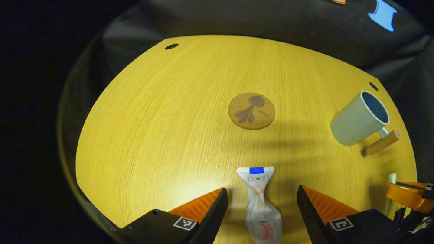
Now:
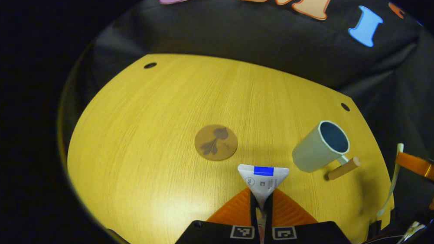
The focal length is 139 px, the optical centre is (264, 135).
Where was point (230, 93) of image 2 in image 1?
[261, 66]
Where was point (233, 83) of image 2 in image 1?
[262, 57]
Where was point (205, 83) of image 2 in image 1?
[234, 58]
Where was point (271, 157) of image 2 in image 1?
[309, 128]
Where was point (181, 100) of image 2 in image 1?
[210, 72]
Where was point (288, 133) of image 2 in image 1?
[324, 104]
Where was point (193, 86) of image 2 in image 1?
[221, 60]
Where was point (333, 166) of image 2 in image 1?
[370, 141]
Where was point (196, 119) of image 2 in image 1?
[228, 89]
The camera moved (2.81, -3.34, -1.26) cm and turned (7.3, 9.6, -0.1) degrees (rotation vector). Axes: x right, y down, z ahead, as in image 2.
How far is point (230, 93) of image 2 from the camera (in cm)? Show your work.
Match in image 1: (261, 66)
Lens distortion: too large to triangulate
Depth by eye ~ 34.5 cm
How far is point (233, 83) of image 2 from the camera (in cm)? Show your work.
Match in image 1: (262, 57)
Lens distortion: too large to triangulate
Depth by eye ~ 37.4 cm
